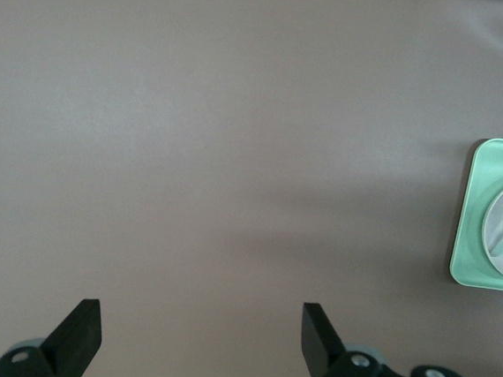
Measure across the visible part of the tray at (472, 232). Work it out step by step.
Physical span ≈ 25.3 cm
Edge pixels: (476, 147), (476, 287)
Span in pixels = 287 − 147 = 140 px
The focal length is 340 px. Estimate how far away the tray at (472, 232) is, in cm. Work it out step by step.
Distance from the camera = focal length × physical span ÷ span in pixels = 340 × 25.3 ÷ 140 = 61.4 cm
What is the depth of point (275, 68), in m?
0.579
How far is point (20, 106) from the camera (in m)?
0.580
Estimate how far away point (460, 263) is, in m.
0.613
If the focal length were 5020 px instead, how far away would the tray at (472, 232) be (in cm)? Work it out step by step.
Distance from the camera = focal length × physical span ÷ span in pixels = 5020 × 25.3 ÷ 140 = 907.2 cm
